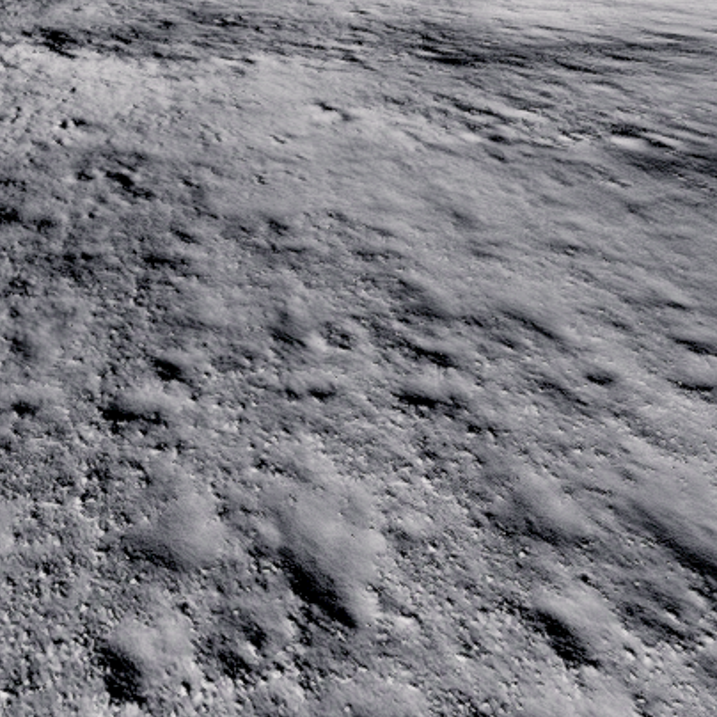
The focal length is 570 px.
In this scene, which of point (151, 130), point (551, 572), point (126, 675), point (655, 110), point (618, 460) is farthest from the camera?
point (655, 110)

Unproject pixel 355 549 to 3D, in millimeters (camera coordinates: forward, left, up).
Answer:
(6429, 72, -2032)

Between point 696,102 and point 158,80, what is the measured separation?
19.8m

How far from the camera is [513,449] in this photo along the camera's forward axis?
7739 mm

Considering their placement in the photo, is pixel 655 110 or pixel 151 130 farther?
pixel 655 110

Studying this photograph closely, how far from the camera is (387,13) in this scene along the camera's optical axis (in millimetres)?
34604

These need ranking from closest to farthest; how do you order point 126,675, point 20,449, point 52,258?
1. point 126,675
2. point 20,449
3. point 52,258

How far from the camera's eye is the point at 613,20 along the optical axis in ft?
111

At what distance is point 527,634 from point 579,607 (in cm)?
65

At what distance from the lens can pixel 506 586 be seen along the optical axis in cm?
632

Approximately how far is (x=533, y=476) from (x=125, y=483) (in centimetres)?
496

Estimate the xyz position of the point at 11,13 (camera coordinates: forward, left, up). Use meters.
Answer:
(30.89, 21.44, 21.36)

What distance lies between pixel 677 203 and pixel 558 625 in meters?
11.6

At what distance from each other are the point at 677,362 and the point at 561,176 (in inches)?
289

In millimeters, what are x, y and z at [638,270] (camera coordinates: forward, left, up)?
(11509, -5266, 1751)

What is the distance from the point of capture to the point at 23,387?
7.72 metres

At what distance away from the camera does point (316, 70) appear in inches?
896

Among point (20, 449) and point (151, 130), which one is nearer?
point (20, 449)

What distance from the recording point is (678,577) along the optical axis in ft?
21.7

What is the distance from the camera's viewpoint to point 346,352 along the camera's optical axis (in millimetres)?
8934

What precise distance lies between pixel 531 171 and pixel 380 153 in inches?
157

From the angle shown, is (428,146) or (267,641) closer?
(267,641)

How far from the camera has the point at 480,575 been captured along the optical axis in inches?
251
